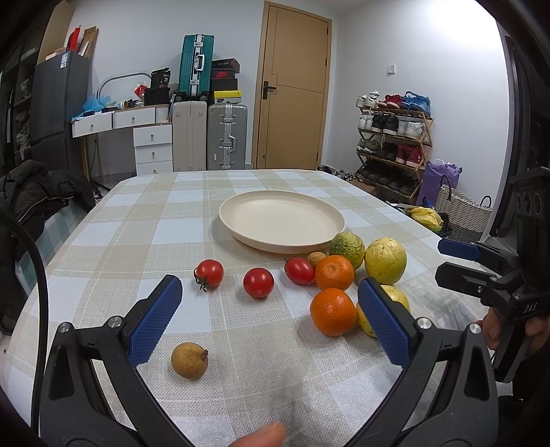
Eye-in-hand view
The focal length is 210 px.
[request] Where would you grab the small brown fruit at x=189, y=357, its left or right side, to pull it out toward the nearest side edge of the image?
[reply] Left
[request] If this photo were converted to a disparity image with closer points shown lighter, which would be lighter, the small brown fruit at x=189, y=357 or the oval tomato at x=258, y=283?
[reply] The small brown fruit
[request] Which way should the camera pan to push the shoe rack at x=425, y=142 out of the frame as quickly as possible: right or left?
[reply] Left
[request] If the picture loses rows of pixels from its bottom, does the oval tomato at x=258, y=283 outlast the small brown fruit at x=189, y=357?
[reply] Yes
